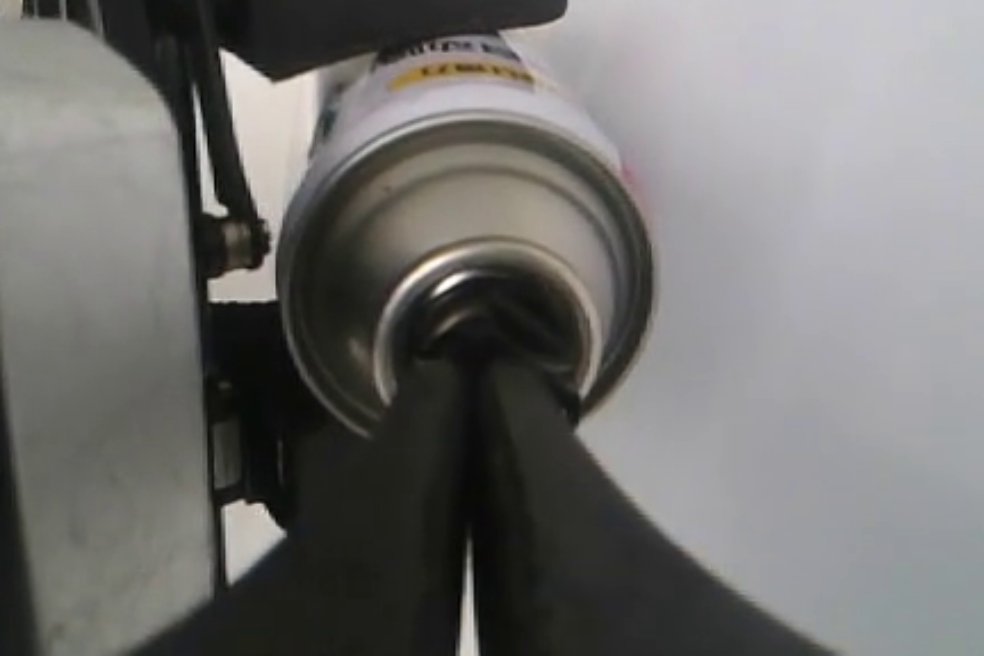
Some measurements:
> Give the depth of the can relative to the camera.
about 5.9 inches
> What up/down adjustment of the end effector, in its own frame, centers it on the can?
up: 0.8 inches
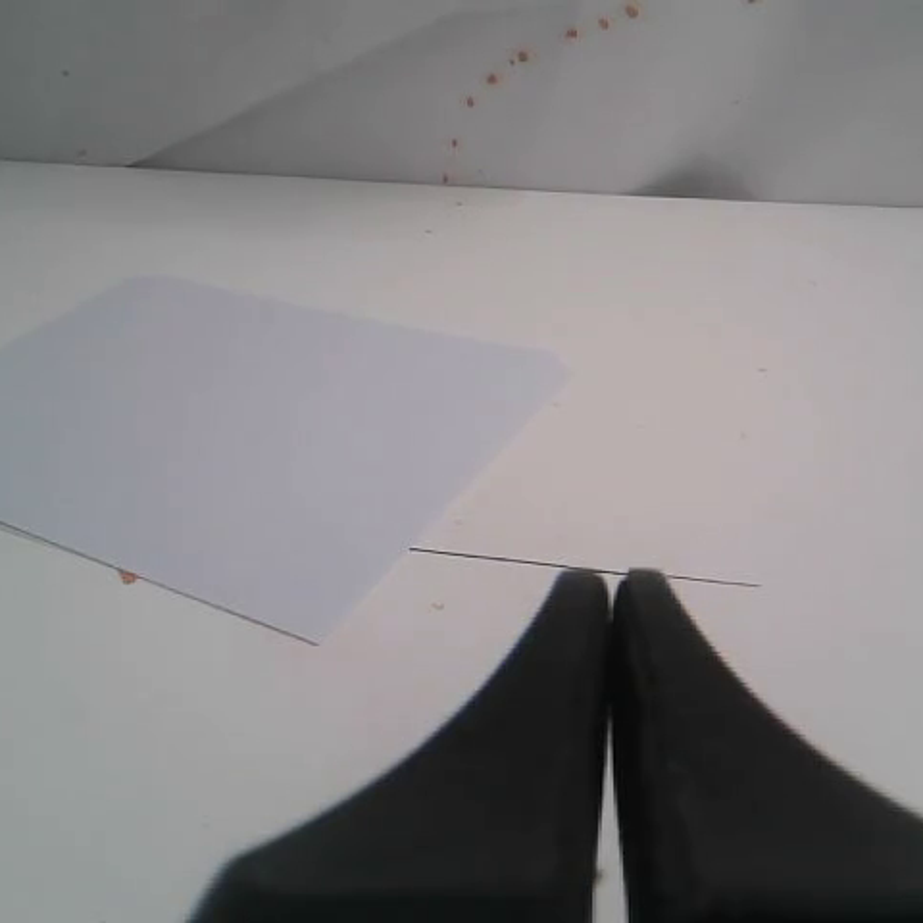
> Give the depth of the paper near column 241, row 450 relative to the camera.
about 17.4 inches
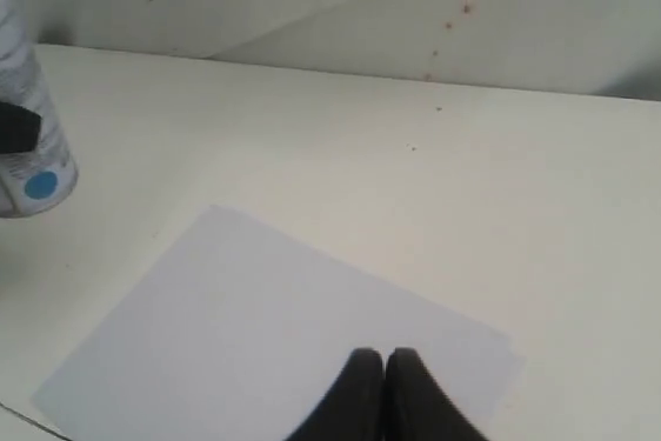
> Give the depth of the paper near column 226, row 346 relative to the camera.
about 17.0 inches
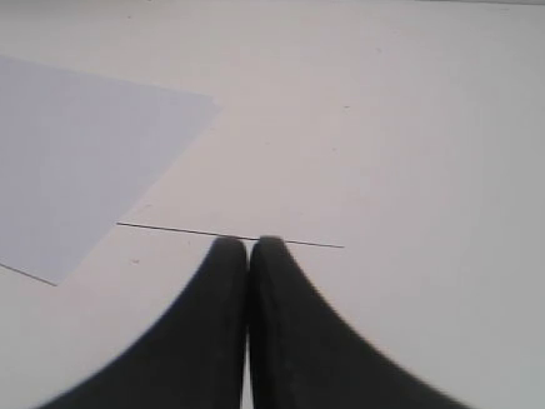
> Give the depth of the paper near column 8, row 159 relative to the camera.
about 17.4 inches
